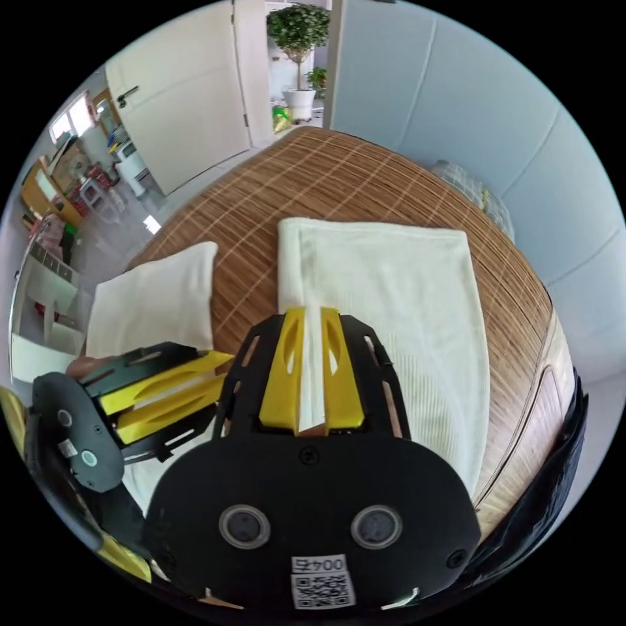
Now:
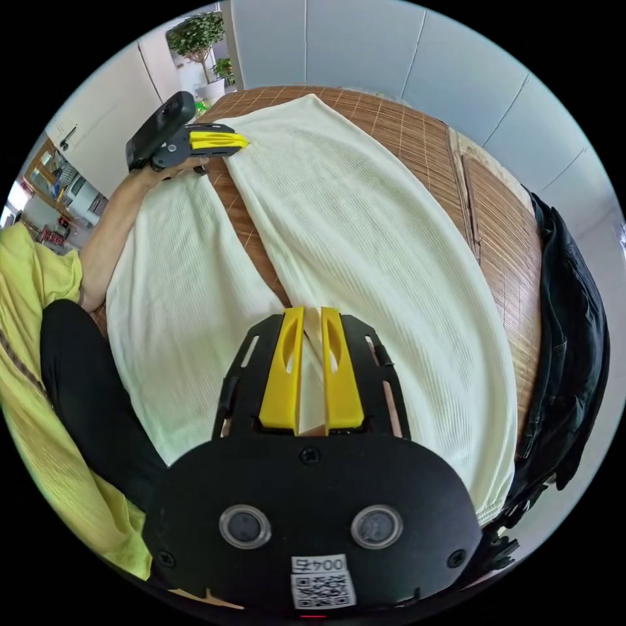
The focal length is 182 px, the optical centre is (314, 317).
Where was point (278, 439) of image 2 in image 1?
on the gripper
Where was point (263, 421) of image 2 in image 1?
on the gripper
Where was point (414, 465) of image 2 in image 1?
on the gripper
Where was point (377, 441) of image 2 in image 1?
on the gripper
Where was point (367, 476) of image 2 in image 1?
on the gripper
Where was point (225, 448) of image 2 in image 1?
on the gripper
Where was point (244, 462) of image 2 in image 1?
on the gripper
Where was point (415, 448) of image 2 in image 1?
on the gripper
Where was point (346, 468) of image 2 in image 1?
on the gripper
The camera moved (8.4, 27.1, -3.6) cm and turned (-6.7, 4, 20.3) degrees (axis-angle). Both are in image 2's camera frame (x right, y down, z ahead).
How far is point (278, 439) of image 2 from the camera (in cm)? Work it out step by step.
In image 1: it moves with the camera, so can't triangulate
Depth by eye ≈ 4.9 cm
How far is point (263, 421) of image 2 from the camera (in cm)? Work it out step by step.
In image 1: it moves with the camera, so can't triangulate
Depth by eye ≈ 5.9 cm
